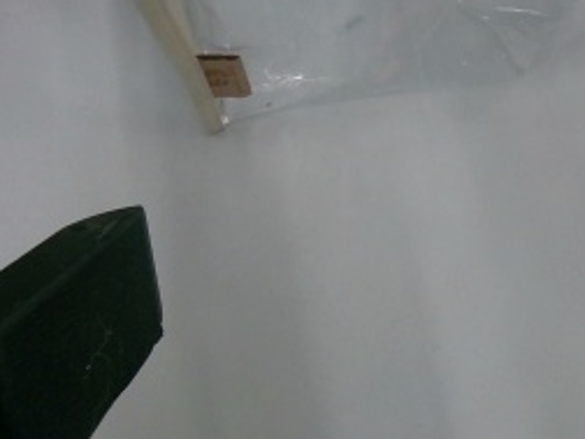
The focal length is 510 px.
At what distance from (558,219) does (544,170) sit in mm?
26

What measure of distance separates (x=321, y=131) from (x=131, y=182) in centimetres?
10.0

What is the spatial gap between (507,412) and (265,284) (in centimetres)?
12.8

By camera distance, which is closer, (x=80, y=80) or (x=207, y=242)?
(x=207, y=242)

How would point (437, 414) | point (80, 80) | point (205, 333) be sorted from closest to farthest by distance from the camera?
point (437, 414) < point (205, 333) < point (80, 80)

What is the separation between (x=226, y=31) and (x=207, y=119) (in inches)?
2.36

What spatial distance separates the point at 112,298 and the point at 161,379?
7.22 inches

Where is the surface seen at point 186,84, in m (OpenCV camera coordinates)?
(-0.044, -0.058, 0.227)

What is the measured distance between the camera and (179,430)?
24.0 centimetres

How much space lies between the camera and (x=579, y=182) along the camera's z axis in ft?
0.77

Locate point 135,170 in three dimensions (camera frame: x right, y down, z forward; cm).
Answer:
(-7.8, -2.5, 27.4)

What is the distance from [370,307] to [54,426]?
0.18 m

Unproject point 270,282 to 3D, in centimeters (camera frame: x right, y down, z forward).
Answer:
(-1.0, 3.0, 24.9)

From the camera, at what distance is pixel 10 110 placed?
0.29 metres

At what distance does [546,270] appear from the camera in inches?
8.93

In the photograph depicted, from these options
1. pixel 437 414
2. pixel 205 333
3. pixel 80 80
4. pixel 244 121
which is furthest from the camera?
pixel 80 80

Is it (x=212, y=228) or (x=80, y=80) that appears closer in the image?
(x=212, y=228)

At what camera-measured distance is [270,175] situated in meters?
0.26

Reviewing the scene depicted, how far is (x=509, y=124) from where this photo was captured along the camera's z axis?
0.805 ft

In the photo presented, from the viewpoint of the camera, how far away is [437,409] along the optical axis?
0.22 meters

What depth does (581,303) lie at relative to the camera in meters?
0.22

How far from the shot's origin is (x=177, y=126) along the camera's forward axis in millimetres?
275

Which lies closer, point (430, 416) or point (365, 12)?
point (430, 416)
